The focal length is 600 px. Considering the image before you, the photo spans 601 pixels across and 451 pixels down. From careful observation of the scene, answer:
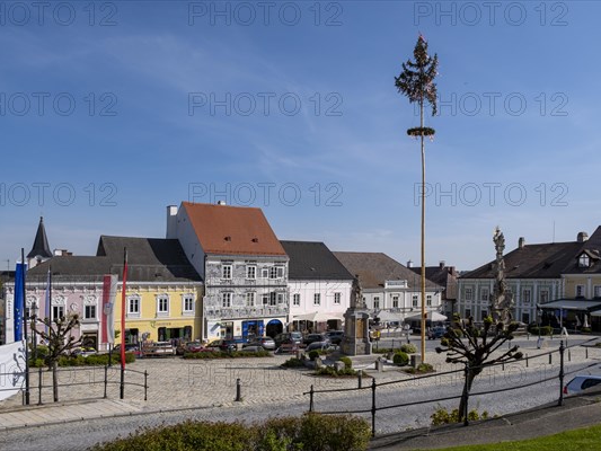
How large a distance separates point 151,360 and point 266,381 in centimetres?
1023

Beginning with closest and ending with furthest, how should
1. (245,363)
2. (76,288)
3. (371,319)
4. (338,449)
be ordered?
(338,449), (245,363), (76,288), (371,319)

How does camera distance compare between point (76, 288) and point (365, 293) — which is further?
point (365, 293)

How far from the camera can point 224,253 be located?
47.3 m

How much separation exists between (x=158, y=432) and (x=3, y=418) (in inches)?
390

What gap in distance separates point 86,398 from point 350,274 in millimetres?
39024

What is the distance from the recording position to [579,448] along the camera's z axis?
749 centimetres

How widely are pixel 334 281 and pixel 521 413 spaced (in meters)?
44.7

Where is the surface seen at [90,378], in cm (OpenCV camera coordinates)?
(-850, 619, 2419)

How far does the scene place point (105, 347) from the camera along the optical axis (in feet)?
135

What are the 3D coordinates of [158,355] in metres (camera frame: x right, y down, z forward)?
(-8.27, 7.58, 34.76)

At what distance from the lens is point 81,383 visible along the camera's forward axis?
2057cm

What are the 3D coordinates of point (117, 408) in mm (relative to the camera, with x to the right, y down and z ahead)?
(-5446, 5463, 17796)

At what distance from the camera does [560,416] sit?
939cm

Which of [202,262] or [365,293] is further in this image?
[365,293]

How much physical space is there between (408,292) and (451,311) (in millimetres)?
9774

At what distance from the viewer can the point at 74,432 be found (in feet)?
49.3

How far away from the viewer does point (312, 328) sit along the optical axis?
5294 cm

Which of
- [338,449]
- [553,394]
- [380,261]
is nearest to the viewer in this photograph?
[338,449]

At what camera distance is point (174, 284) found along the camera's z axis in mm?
44972

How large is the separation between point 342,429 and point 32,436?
360 inches

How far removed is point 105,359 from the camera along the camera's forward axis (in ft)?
96.0

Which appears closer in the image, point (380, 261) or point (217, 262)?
point (217, 262)
